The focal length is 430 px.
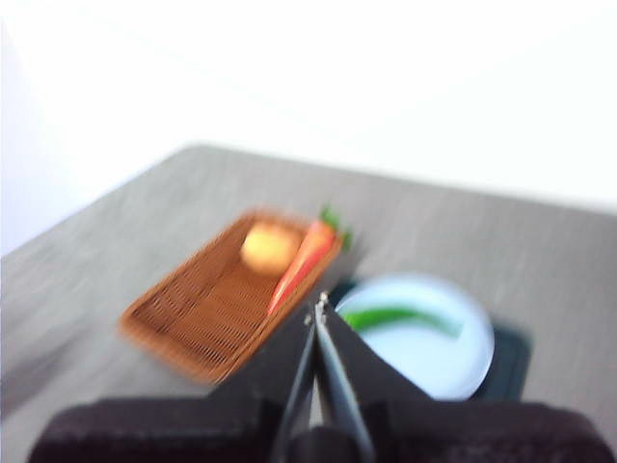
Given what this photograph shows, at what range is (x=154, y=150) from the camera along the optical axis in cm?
109.8

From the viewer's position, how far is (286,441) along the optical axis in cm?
8.1

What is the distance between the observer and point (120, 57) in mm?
1020

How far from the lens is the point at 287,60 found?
841mm

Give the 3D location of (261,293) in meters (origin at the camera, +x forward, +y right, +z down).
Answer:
(0.634, -0.080, 0.093)

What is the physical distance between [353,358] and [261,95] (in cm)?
89.0

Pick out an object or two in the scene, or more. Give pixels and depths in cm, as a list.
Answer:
- pepper [404,318]: 57.3 cm
- plate [434,362]: 51.8 cm

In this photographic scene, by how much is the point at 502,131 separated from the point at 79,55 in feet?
3.17

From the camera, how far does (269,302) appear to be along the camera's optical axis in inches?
24.30

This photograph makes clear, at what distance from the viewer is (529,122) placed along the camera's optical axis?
2.281 feet

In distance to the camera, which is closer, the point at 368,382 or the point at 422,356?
the point at 368,382

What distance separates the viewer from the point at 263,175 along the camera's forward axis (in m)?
0.93

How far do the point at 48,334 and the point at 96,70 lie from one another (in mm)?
708

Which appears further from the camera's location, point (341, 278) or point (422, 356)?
point (341, 278)

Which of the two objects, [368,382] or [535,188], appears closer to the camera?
[368,382]

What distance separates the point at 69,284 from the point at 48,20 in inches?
25.94

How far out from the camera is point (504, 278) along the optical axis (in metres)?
0.62

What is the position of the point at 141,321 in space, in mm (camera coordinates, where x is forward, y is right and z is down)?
(574, -230, 121)
